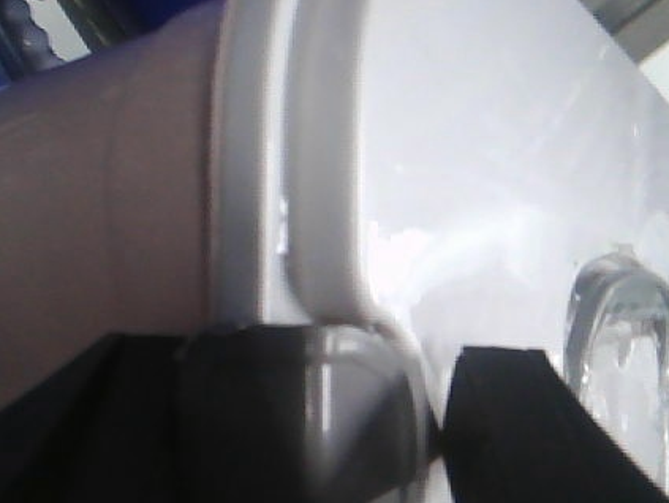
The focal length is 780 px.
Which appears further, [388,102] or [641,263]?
[641,263]

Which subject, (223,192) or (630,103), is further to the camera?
(630,103)

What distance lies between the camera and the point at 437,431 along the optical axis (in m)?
0.122

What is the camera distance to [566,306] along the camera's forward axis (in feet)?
0.543

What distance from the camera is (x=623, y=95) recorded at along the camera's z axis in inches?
8.19

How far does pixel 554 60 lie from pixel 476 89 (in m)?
0.038

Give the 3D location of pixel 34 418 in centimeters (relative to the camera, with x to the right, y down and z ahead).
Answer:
(-3.3, 1.8, 8.7)

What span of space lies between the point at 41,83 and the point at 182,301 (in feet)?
0.201

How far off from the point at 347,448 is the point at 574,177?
0.316ft

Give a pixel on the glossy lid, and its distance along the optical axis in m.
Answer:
(486, 152), 0.143 m

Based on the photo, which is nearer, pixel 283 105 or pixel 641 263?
pixel 283 105

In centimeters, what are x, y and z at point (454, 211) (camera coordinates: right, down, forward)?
(2.0, -0.7, 13.2)

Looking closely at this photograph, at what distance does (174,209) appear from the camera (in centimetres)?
11.8

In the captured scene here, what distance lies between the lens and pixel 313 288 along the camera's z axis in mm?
112

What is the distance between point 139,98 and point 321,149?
33mm

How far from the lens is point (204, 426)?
0.324 feet

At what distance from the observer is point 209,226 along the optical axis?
4.49 inches

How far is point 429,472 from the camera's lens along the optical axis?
0.390 feet
